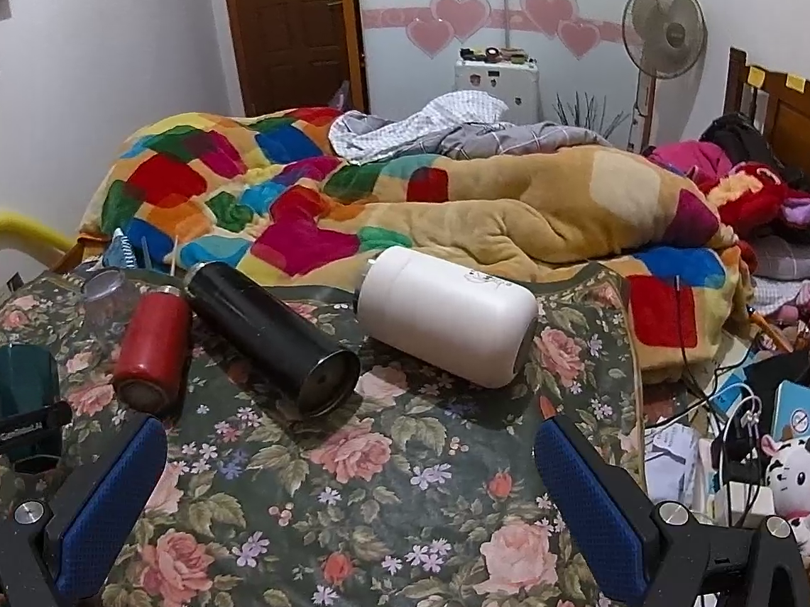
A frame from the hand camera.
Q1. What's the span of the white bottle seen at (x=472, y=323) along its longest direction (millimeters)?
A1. 140mm

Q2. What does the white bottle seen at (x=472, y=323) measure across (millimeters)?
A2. 78mm

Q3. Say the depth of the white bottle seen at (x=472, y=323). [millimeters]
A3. 303mm

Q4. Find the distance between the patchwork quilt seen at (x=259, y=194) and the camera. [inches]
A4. 35.7in

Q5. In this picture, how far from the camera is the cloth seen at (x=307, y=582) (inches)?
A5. 9.3in

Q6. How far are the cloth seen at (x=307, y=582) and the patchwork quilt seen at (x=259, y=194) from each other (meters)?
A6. 0.796m

